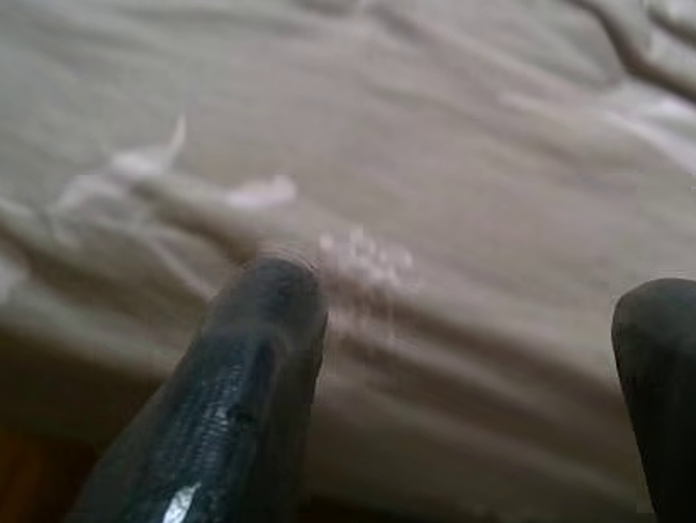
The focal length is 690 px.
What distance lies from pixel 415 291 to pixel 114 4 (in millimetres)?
217

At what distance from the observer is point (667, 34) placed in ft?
1.187

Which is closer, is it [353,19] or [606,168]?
[606,168]

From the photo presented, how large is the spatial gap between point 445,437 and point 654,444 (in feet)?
0.782

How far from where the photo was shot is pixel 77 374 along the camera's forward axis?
33.7 cm

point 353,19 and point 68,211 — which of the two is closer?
point 68,211

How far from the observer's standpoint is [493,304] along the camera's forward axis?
0.305 metres

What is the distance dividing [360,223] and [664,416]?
0.800 feet

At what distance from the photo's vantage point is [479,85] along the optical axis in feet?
1.147

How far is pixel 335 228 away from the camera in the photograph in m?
0.320

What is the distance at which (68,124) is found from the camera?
340mm

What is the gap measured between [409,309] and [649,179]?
0.137 metres

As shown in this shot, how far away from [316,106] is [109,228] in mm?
113

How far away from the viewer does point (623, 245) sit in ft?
1.016

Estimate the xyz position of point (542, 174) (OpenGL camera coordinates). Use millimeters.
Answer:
(95, 43, -328)

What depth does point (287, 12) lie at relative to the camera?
36.6cm

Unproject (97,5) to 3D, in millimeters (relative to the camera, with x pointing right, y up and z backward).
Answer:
(-128, 131, -367)

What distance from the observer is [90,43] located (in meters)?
0.358

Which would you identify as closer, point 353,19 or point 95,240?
point 95,240

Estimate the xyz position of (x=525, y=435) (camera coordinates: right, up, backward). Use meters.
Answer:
(0.082, -0.081, -0.309)

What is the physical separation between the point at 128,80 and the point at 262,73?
2.56 inches
